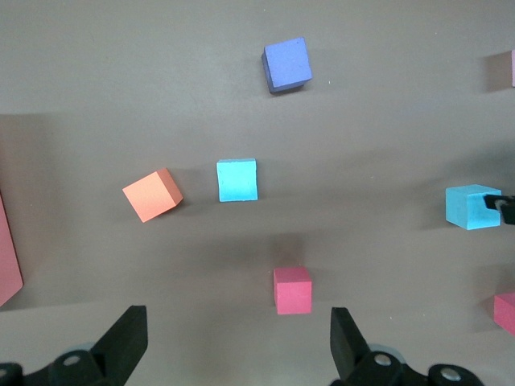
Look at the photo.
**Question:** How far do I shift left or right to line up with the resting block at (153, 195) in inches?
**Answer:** left: 5.9 inches

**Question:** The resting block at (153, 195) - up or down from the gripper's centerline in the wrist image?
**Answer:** up

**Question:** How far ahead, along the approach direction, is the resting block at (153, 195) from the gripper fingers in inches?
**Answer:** 12.1 inches

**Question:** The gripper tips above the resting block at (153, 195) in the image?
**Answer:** no

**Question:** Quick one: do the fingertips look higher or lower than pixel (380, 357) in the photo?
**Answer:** higher

